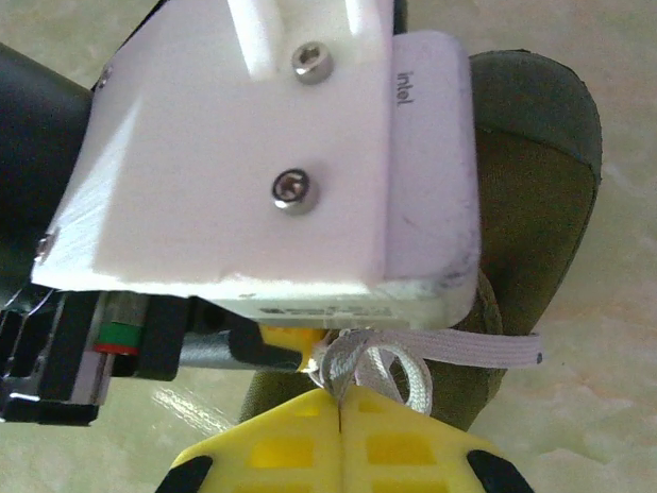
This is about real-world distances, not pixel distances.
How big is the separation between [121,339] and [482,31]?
21.4cm

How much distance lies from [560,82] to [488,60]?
0.096ft

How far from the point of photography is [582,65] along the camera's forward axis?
194 millimetres

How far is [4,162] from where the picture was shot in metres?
0.08

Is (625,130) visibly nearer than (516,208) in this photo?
No

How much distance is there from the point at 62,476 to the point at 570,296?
0.927 ft

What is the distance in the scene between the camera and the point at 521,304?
15.0 centimetres

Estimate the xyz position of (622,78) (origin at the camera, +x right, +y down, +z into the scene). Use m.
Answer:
(0.137, -0.078, 0.189)

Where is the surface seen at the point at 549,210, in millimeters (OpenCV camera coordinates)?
(82, -13, 152)

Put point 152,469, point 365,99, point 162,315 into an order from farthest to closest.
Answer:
point 152,469
point 162,315
point 365,99

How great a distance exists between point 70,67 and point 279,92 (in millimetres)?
276

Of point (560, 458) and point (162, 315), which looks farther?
point (560, 458)

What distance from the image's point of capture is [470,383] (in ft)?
0.47

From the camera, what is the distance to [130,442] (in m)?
0.22

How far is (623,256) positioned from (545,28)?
11.6 cm

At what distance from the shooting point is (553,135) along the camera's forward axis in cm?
15.6

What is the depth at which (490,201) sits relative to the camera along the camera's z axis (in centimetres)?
15.4

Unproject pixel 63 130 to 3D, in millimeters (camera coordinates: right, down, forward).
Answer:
(-54, -24, 84)

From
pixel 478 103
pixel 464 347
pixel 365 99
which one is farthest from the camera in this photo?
pixel 478 103

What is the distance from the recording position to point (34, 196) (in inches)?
3.15

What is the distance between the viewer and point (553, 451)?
178 mm

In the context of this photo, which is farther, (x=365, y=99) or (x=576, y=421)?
(x=576, y=421)

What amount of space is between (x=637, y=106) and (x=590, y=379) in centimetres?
12.6
